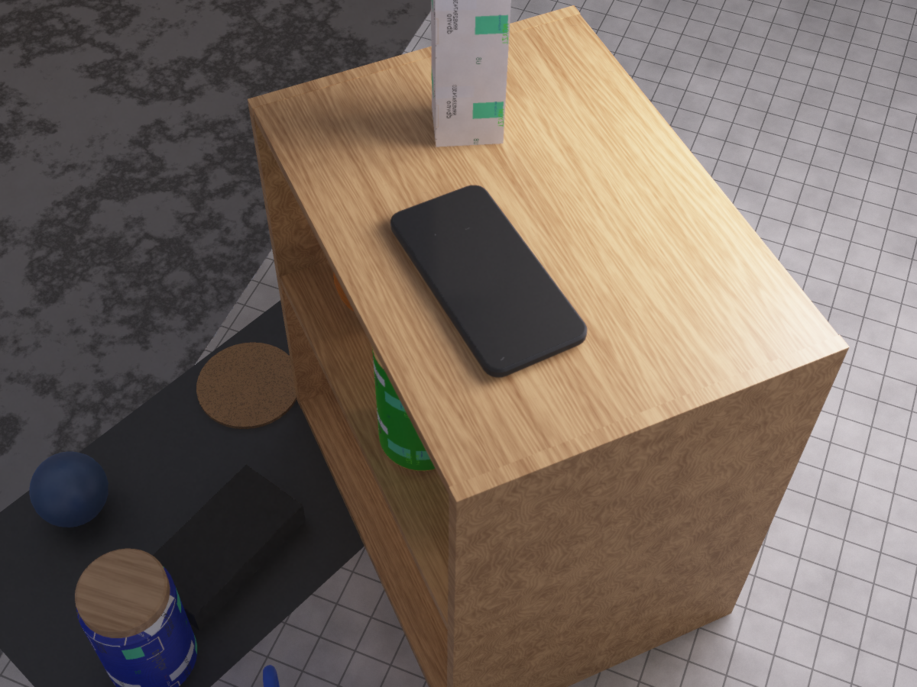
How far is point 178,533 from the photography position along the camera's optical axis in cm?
106.7

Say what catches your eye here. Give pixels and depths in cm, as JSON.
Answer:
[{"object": "coaster", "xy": [247, 385], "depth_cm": 119.3}, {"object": "phone", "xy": [487, 281], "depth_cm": 77.2}]

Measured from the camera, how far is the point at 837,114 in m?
1.441

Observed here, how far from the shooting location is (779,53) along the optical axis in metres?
1.506

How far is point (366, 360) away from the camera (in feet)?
3.197

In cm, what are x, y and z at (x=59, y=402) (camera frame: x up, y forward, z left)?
(-10.9, 225.5, 73.2)

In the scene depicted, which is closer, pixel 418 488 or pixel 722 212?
pixel 722 212

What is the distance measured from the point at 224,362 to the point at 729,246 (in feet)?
1.907

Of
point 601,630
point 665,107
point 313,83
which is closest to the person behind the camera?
point 313,83

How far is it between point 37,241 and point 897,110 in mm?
1722

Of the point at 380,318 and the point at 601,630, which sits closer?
the point at 380,318

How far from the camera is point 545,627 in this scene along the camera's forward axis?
35.12 inches

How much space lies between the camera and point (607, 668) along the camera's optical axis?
102.7 centimetres

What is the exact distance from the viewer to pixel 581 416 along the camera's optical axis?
721 millimetres

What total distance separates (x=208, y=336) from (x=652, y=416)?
68.27 inches

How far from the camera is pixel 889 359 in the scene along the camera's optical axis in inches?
48.27

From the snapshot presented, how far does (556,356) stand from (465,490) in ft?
0.360

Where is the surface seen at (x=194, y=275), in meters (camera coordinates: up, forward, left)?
(0.136, 2.442, 0.524)
